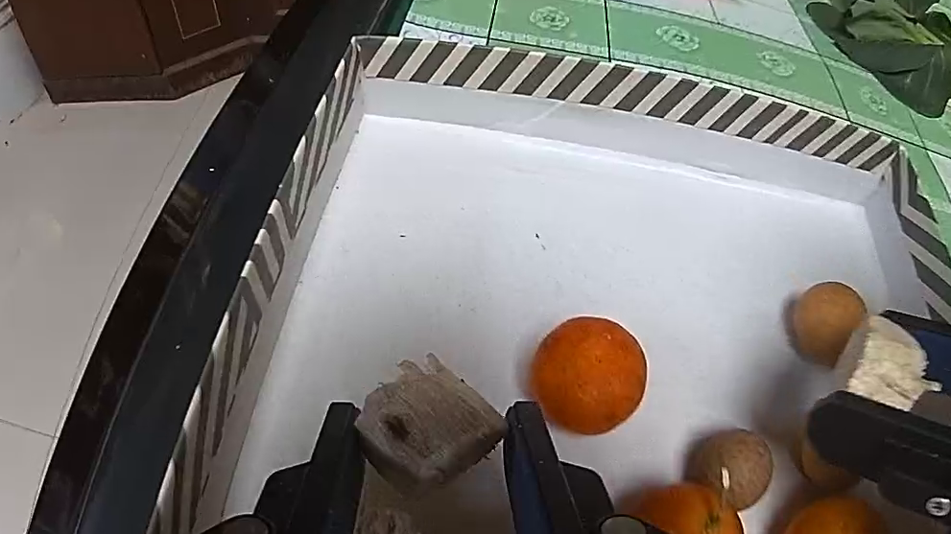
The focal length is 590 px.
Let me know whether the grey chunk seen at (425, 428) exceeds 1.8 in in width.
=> No.
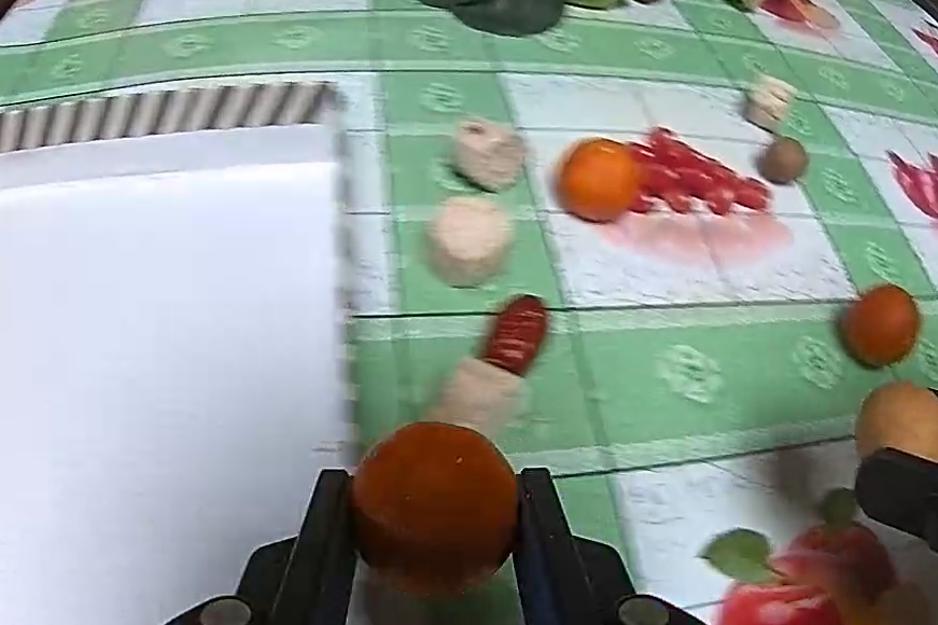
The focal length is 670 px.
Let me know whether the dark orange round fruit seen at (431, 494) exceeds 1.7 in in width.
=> No.
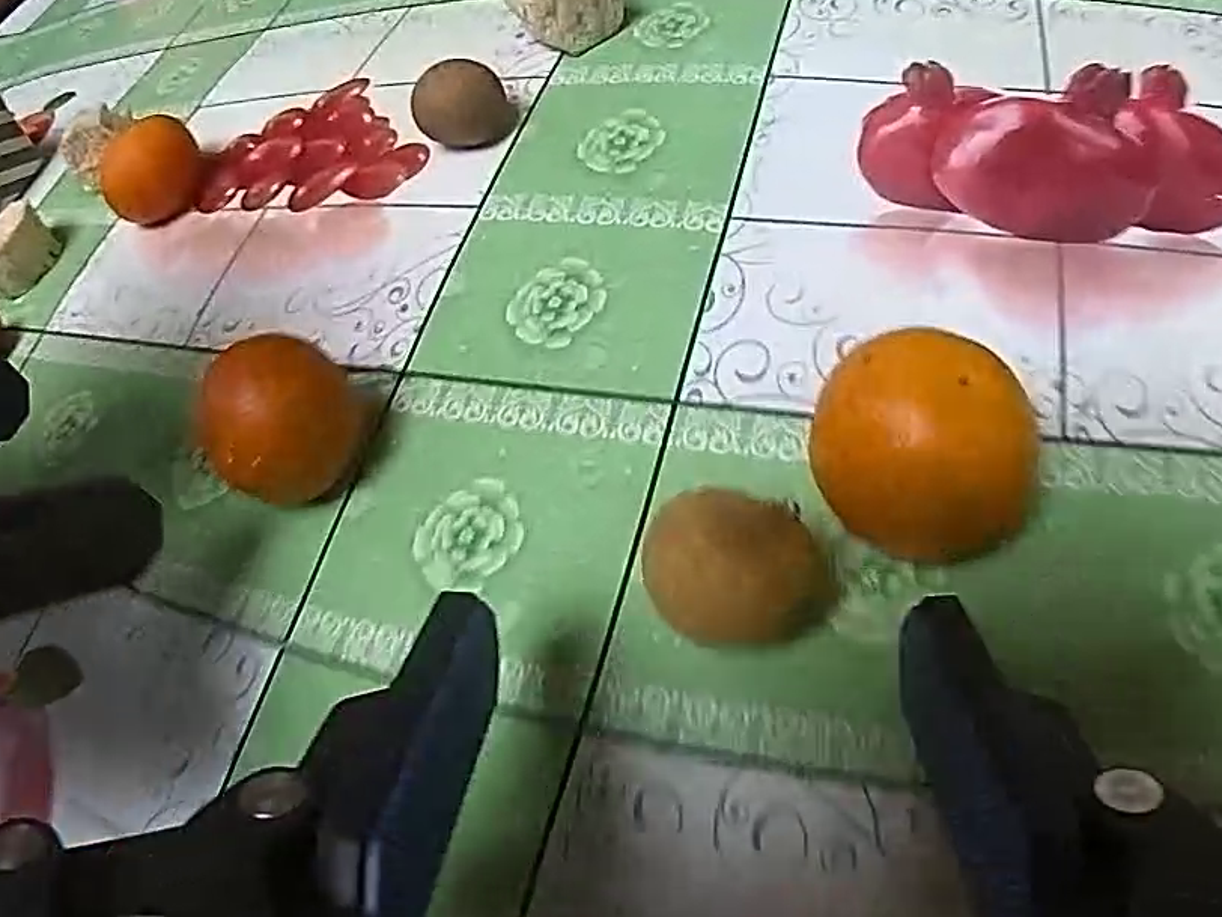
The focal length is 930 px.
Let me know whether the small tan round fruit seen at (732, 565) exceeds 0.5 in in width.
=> Yes.
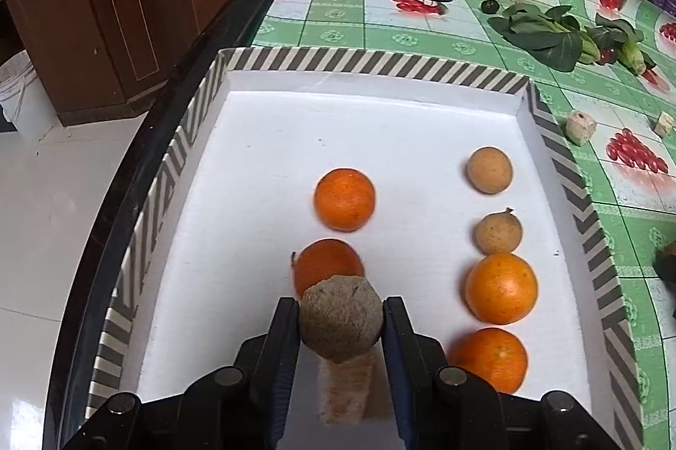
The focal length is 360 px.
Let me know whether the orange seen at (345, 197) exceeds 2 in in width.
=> No.
